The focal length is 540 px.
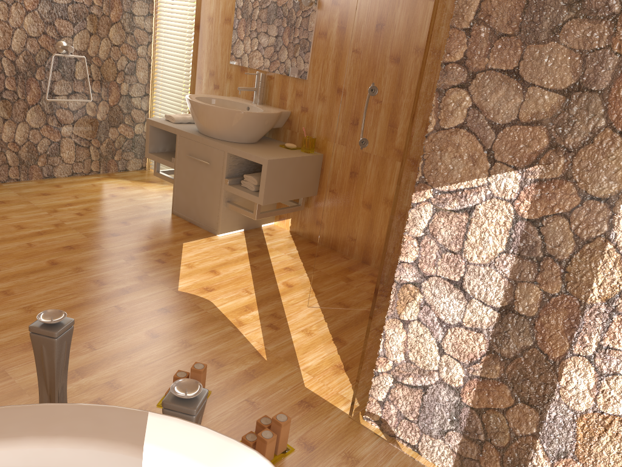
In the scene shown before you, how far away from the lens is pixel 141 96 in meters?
4.25

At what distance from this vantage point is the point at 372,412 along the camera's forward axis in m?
1.82

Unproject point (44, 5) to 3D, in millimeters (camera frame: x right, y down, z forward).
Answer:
(-1726, -1474, 3491)

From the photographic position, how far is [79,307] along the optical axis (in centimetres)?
231

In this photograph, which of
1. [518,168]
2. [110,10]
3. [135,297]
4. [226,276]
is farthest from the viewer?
[110,10]

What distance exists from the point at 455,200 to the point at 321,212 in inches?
77.1

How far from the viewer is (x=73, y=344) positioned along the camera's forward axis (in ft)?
6.77

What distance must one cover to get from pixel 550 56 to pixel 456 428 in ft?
3.53

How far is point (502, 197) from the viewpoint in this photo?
1418 mm

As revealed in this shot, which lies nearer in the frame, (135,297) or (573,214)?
(573,214)

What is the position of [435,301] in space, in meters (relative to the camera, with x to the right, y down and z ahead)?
(0.37, 0.20, 1.60)

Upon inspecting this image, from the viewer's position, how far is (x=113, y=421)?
736mm

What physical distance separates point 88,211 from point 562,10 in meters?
2.96

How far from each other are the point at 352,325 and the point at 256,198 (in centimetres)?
98

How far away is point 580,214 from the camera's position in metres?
1.30

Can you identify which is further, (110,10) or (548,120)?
(110,10)

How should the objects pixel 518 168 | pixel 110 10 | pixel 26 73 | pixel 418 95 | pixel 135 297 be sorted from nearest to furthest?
pixel 518 168 < pixel 418 95 < pixel 135 297 < pixel 26 73 < pixel 110 10

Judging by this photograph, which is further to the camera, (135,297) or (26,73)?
(26,73)

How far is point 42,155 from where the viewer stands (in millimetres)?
3796

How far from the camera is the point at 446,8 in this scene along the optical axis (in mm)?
1428

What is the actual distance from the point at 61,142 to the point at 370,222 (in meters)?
2.56

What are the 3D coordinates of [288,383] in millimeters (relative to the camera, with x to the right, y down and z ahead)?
(-83, 566, 2028)

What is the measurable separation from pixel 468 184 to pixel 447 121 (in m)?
0.18
